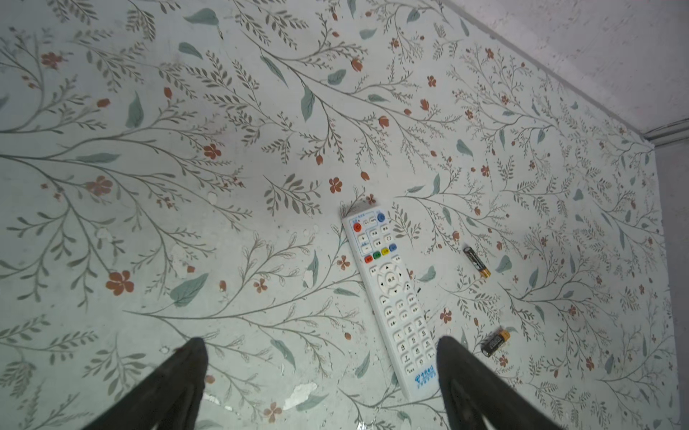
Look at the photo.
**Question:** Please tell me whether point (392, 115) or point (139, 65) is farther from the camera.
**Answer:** Point (392, 115).

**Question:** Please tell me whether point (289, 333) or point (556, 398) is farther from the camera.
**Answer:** Point (556, 398).

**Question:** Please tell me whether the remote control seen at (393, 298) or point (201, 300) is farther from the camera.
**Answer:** The remote control seen at (393, 298).

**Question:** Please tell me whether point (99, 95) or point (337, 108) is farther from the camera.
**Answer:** Point (337, 108).

